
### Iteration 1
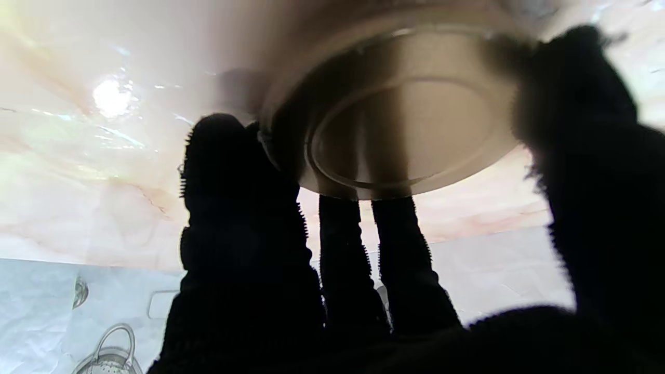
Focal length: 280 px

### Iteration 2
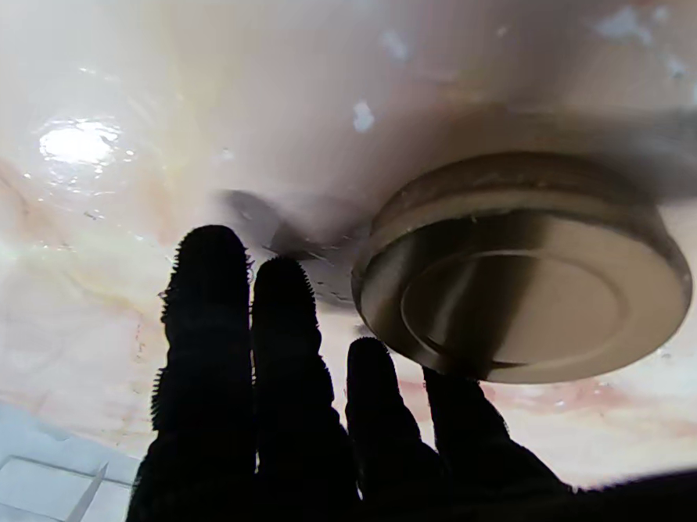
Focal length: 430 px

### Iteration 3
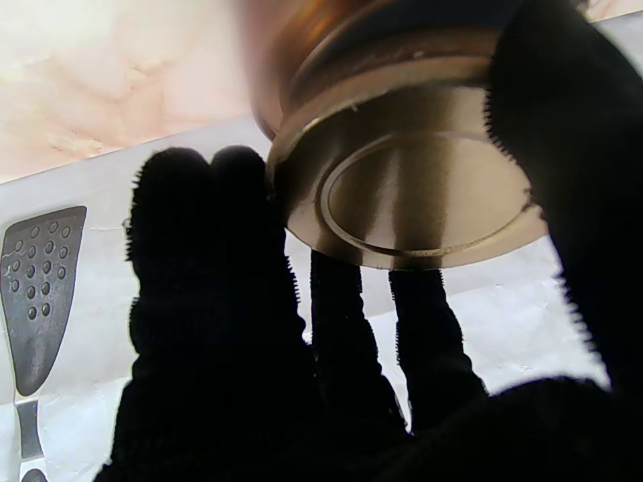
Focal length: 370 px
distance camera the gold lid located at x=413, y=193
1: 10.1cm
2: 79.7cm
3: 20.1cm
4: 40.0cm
1
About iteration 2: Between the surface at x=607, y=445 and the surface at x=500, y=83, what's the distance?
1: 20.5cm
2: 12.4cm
1
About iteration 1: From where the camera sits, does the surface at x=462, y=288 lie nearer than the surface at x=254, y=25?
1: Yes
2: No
2
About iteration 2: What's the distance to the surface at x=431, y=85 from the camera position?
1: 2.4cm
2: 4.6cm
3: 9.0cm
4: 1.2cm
3
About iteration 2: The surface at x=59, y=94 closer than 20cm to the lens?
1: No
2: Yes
2
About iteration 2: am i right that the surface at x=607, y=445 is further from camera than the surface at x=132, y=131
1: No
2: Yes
2
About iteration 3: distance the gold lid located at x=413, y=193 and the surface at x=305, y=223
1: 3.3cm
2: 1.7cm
1
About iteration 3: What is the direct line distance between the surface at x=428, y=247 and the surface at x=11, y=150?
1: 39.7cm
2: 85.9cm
1
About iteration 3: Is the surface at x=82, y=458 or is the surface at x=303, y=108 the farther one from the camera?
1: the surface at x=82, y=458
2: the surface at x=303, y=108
1
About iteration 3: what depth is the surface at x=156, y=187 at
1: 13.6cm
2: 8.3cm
2
